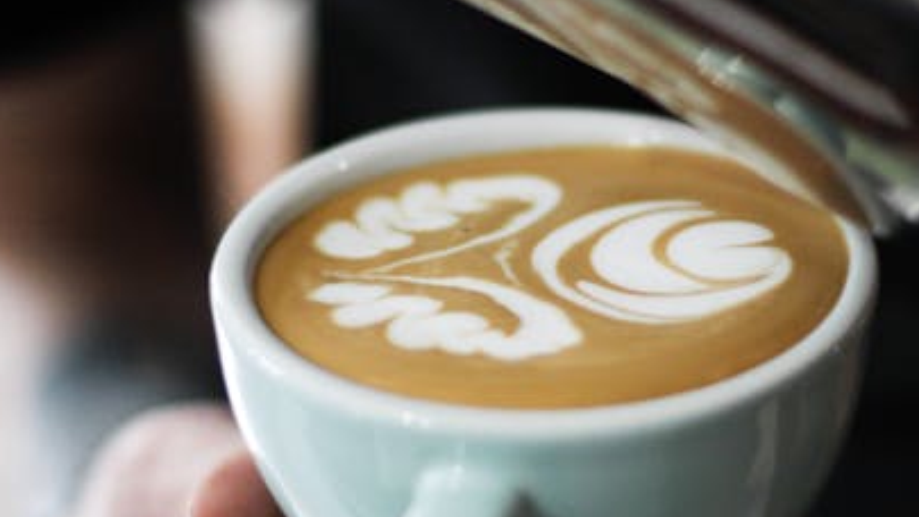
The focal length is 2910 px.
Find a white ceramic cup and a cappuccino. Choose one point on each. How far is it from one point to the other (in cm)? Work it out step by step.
White ceramic cup: pixel (520, 477), depth ~ 40.5 cm
Cappuccino: pixel (554, 277), depth ~ 45.8 cm
Difference in the image plane ~ 2.8 cm
Depth difference = 45.8 - 40.5 = 5.3 cm
Straight-line distance = sqrt(difference in the image plane**2 + depth difference**2) = sqrt(2.8**2 + 5.3**2) = 6.0 cm
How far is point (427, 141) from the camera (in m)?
0.500
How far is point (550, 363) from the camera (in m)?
0.429
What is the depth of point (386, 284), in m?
0.458
